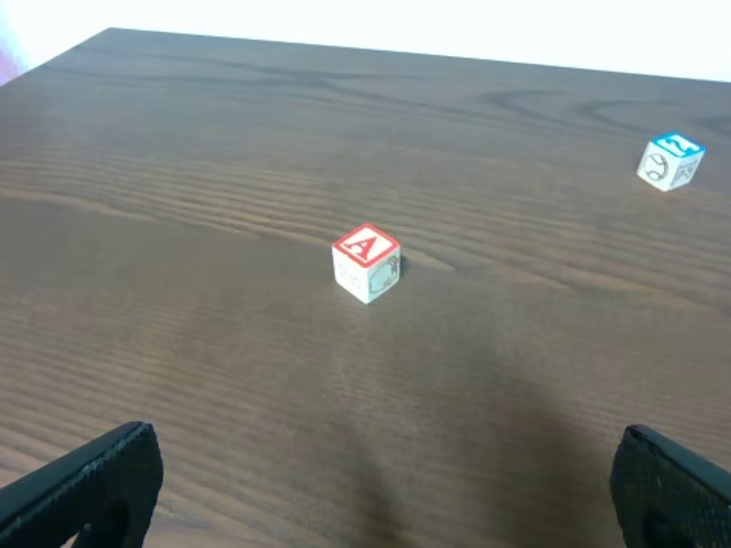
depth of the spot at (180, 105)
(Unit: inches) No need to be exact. ~19 in
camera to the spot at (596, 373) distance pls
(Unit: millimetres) ~257 mm
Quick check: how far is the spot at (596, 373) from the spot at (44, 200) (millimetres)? ~406 mm
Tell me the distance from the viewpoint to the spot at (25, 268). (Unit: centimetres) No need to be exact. ~33 cm
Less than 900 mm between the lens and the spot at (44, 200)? yes
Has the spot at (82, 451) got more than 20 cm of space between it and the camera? no
